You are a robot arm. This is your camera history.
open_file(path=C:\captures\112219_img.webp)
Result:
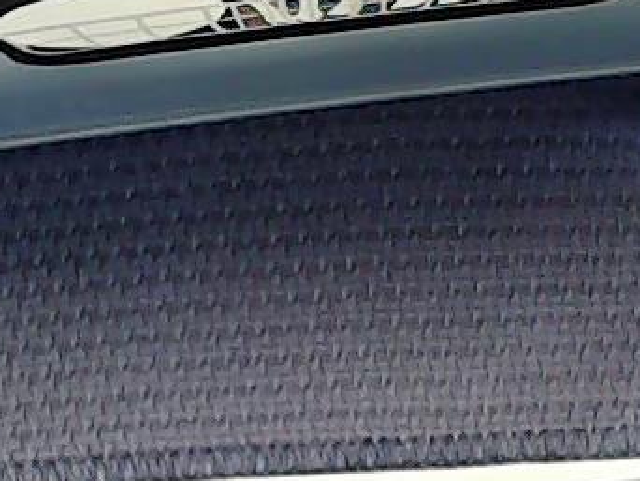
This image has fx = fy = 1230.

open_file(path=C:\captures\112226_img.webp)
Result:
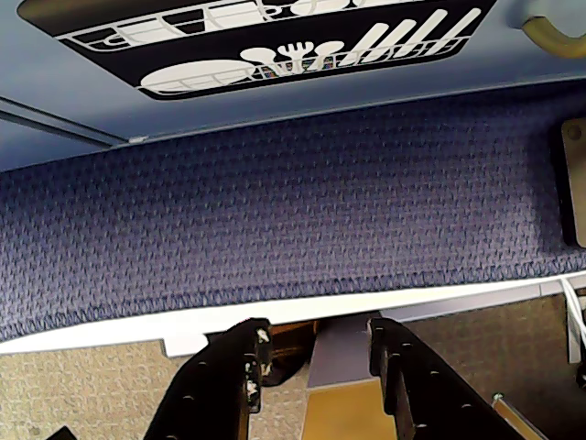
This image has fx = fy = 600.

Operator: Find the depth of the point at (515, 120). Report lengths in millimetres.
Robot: 262
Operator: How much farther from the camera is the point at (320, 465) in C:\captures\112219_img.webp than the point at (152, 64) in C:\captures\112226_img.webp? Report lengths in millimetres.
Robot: 89
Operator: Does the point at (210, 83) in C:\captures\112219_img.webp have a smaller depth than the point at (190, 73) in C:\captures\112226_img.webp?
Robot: no
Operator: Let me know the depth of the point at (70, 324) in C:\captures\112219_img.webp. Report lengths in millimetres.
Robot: 276
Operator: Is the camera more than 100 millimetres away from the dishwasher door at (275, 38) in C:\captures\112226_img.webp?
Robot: yes
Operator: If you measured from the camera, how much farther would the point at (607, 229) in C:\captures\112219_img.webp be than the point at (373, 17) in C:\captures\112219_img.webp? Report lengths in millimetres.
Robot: 50
